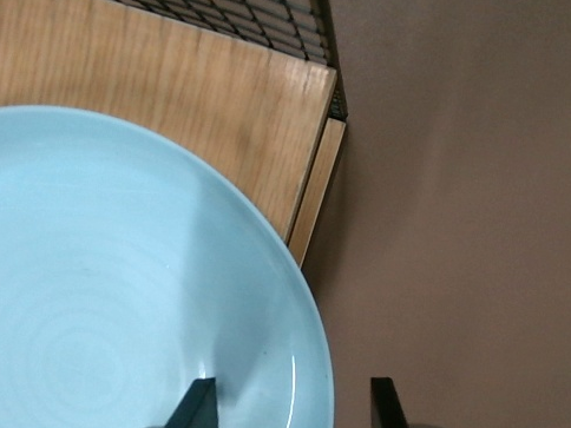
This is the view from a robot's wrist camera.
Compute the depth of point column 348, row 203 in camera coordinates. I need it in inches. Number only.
12.2
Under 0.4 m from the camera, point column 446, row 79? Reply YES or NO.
YES
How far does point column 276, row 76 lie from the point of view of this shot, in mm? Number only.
150
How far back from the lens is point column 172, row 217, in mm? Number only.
151
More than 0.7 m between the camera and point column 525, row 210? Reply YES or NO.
NO
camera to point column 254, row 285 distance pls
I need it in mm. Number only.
148
